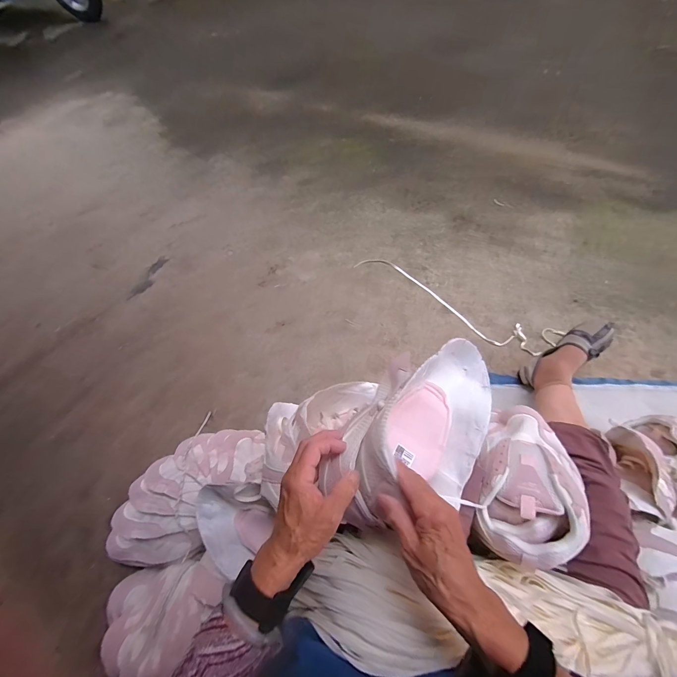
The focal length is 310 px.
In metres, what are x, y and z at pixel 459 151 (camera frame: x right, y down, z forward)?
(0.539, -0.833, 1.393)

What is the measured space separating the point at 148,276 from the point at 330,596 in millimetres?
1193

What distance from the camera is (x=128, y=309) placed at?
1109 mm

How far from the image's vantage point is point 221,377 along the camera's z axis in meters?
0.936

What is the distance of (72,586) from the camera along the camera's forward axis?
74.9 cm

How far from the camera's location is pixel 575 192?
1.206 m

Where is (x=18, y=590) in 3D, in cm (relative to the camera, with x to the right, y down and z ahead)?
(-76.5, 60.3, 74.9)

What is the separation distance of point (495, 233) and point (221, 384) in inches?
42.55

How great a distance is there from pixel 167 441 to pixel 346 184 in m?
1.184

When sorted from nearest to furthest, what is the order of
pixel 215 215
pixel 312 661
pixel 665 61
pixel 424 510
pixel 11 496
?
pixel 424 510, pixel 312 661, pixel 11 496, pixel 215 215, pixel 665 61

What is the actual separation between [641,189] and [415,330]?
110.7cm

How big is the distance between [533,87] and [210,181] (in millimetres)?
1848

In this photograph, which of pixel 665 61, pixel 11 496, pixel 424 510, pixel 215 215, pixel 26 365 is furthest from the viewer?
pixel 665 61

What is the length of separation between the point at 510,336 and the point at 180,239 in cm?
124.7

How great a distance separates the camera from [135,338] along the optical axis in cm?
106.3

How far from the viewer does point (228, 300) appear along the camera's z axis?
109.4 centimetres

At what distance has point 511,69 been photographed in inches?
73.29

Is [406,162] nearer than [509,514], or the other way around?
[509,514]

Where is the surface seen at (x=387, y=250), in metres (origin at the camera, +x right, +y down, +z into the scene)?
(0.179, -0.321, 1.135)

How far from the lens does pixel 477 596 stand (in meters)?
0.264

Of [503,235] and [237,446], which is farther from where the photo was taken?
[503,235]

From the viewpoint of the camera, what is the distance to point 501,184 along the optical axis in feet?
4.120

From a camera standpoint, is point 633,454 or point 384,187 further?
point 384,187
